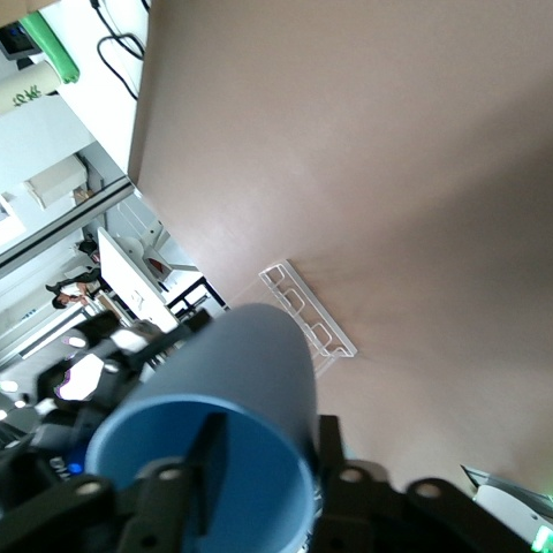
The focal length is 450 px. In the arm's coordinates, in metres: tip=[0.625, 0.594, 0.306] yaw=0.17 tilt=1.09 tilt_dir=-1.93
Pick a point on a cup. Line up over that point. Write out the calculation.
Cup: at (266, 357)
Going straight down, the gripper lands at: (317, 393)
Gap right in the image ≈ -0.021 m
Gap up in the image ≈ 0.015 m
Image right, in the arm's axes = (cos(yaw), sin(yaw)) = (cos(0.17), sin(0.17)) = (0.986, 0.169)
Image up, in the arm's axes = (-sin(yaw), cos(yaw)) = (-0.169, 0.986)
Move = gap right * image right + gap up * image up = -0.021 * (0.986, 0.169) + 0.015 * (-0.169, 0.986) = (-0.023, 0.011) m
Goal = tip + move = (0.625, 0.594) + (-0.023, 0.011) = (0.602, 0.605) m
Length of the move = sqrt((-0.023)^2 + 0.011^2) = 0.025 m
Lined up to begin with (within 0.02 m)? 0.025 >= 0.02, so no
